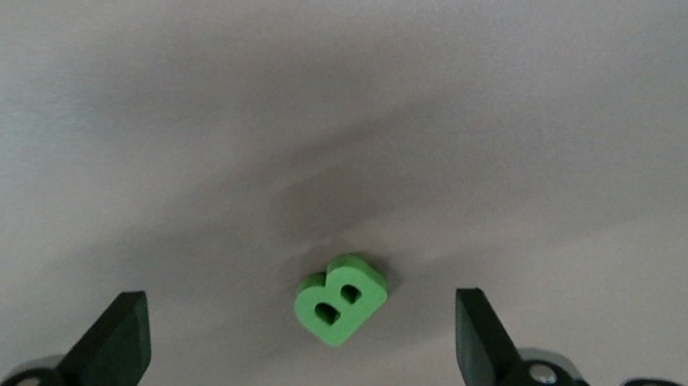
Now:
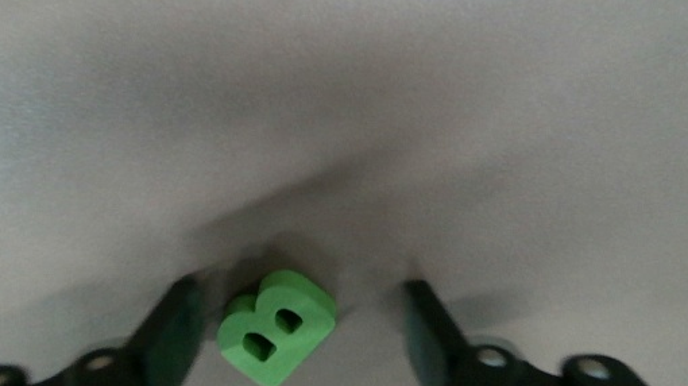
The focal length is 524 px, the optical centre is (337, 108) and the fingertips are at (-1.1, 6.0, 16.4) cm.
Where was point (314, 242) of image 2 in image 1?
[370, 233]
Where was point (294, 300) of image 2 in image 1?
[355, 277]
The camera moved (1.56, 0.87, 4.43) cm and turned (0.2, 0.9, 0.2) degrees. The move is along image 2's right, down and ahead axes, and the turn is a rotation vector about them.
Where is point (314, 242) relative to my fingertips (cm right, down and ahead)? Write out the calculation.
Same point in image 1: (370, 233)
Lens distortion: small
With the camera's turn undone = (370, 233) rotated by (-0.2, -0.9, -0.2) degrees = (362, 235)
Shift in x = 362 − 314 = 48 px
Pixels from centre = 362 − 337 = 25 px
Depth = (focal length × move right − pixels from centre × move ahead) / shift = (524 × 1.56 − 25 × 4.43) / 48 = (817.44 − 110.75) / 48 = 706.69 / 48 = 14.7 cm
Right of the camera = (x − centre x) × depth / focal length = (314 − 337) × 14.7 / 524 = -0.6 cm
Down from the camera = (y − centre y) × depth / focal length = (242 − 108) × 14.7 / 524 = 3.8 cm
Offset = (right, down, depth) − fingertips = (-0.6, 3.8, 14.7) − (-1.1, 6.0, 16.4) = (0.5, -2.2, -1.7) cm
Would the fingertips close on that exact spot? no
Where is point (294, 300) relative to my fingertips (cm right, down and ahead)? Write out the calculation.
Same point in image 1: (355, 277)
Lens distortion: small
With the camera's turn undone = (355, 277) rotated by (-0.2, -0.9, -0.2) degrees = (347, 279)
Shift in x = 347 − 294 = 53 px
Pixels from centre = 347 − 337 = 10 px
Depth = (focal length × move right − pixels from centre × move ahead) / shift = (524 × 1.56 − 10 × 4.43) / 53 = (817.44 − 44.3) / 53 = 773.14 / 53 = 14.6 cm
Right of the camera = (x − centre x) × depth / focal length = (294 − 337) × 14.6 / 524 = -1.2 cm
Down from the camera = (y − centre y) × depth / focal length = (300 − 108) × 14.6 / 524 = 5.3 cm
Offset = (right, down, depth) − fingertips = (-1.2, 5.3, 14.6) − (-1.1, 6.0, 16.4) = (-0.1, -0.7, -1.8) cm
Would the fingertips close on that exact spot? yes
